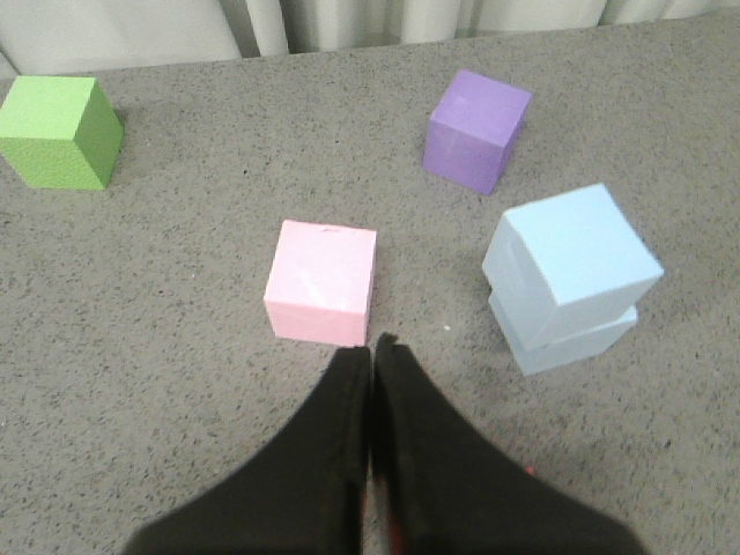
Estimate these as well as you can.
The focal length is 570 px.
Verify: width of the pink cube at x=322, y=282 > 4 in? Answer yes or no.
no
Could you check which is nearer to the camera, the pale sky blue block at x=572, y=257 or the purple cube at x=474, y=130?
the pale sky blue block
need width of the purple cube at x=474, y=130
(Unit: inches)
2.5 in
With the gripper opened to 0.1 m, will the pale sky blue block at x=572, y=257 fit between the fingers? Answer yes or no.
yes
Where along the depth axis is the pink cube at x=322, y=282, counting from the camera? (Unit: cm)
34.3 cm
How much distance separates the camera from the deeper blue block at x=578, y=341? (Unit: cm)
34.3 cm
